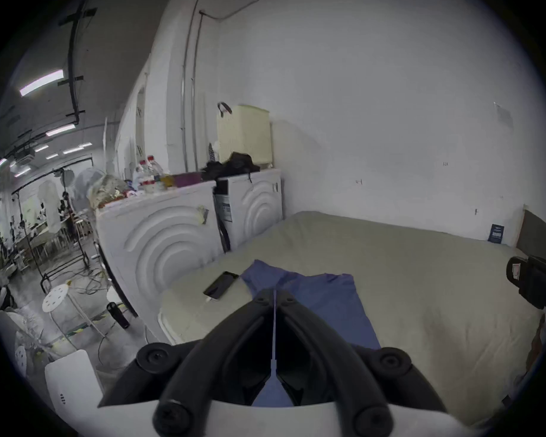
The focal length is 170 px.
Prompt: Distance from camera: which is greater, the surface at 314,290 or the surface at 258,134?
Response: surface at 258,134

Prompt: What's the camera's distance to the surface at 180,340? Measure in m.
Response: 0.351

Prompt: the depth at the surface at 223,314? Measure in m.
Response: 0.432

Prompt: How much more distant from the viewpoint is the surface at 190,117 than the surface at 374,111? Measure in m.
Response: 0.506

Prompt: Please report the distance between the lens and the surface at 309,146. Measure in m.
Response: 1.218

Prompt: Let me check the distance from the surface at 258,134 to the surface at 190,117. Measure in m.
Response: 0.841

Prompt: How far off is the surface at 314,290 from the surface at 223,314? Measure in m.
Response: 0.292

